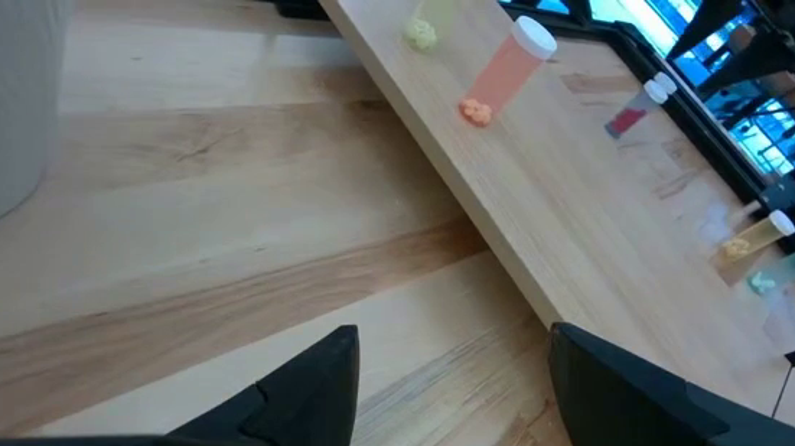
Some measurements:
quick one: wrist camera frame, up or down for the fingers to point at the white pot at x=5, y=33
Answer: up
left or right of the gripper, the white cap at x=533, y=36?
Answer: right
Is the white pot on the gripper's right or left side?
Answer: left
